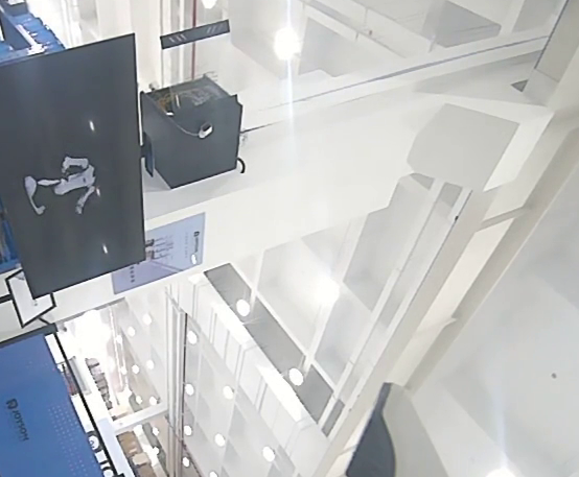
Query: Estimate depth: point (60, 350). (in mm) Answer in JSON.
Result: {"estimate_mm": 3600}
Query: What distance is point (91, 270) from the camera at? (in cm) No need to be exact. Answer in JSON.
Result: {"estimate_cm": 313}
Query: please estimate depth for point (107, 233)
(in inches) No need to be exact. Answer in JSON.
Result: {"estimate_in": 120}
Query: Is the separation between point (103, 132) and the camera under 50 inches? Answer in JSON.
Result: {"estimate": false}
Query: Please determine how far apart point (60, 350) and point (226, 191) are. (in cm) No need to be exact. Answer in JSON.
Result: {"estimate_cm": 177}
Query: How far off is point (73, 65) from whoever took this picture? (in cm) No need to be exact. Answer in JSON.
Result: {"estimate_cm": 239}
